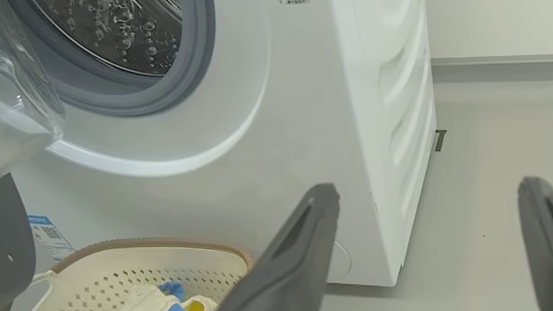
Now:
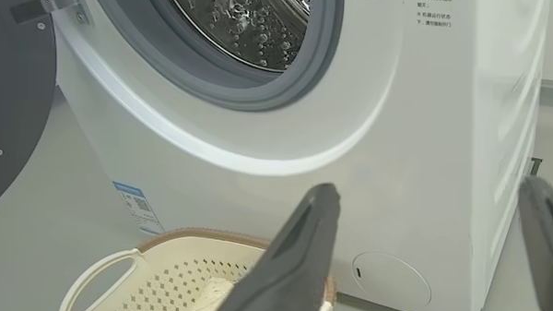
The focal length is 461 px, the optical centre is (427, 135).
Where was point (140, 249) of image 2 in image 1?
[55, 270]
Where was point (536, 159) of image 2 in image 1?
[441, 130]
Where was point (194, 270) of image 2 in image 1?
[115, 284]
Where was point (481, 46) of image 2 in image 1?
[340, 17]
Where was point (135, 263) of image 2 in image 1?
[52, 285]
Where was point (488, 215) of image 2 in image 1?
[386, 175]
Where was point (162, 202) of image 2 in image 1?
[72, 227]
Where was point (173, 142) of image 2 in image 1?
[72, 161]
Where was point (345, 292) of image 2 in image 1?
hidden
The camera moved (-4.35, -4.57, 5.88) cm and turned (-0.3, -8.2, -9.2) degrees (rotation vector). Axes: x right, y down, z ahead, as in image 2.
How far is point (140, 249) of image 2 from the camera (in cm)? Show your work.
Same point in image 1: (55, 270)
Lens distortion: too large to triangulate
Depth ≈ 56.7 cm
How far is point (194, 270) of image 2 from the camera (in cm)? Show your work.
Same point in image 1: (115, 284)
Lens distortion: small
With the camera's turn undone = (115, 284) rotated by (0.3, 8.2, 9.2) degrees = (186, 227)
Disparity in y = 227 − 270 = -43 px
Pixels from centre = 227 − 135 = 92 px
Depth = (focal length × move down − pixels from centre × move ahead) / disparity = (461 × (-4.57) − 92 × 5.88) / (-43) = (-2106.77 − 540.96) / (-43) = -2647.73 / (-43) = 61.6 cm
